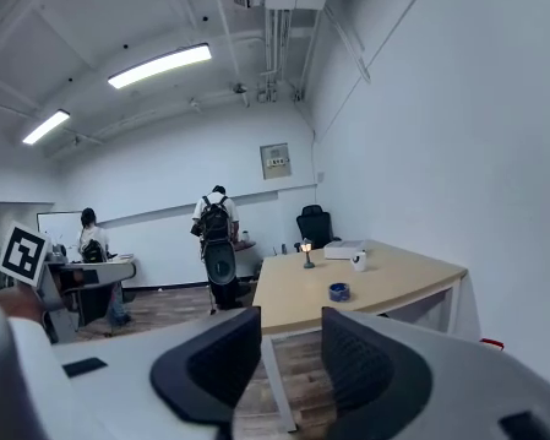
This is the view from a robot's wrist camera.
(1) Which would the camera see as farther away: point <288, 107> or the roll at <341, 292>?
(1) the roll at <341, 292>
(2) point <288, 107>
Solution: 2
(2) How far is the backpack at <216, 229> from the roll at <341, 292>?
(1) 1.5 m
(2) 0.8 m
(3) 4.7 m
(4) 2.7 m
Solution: 1
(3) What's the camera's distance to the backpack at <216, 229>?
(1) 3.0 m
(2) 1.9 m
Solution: 2
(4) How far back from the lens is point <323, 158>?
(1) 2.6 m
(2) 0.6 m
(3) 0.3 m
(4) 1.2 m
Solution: 1
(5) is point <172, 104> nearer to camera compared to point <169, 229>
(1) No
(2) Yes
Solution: 2
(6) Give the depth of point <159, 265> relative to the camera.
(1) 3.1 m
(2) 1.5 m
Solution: 1
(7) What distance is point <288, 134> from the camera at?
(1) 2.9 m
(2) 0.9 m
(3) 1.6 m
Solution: 1
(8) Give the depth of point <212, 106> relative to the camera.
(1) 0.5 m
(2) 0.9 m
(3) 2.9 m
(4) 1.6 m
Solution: 3
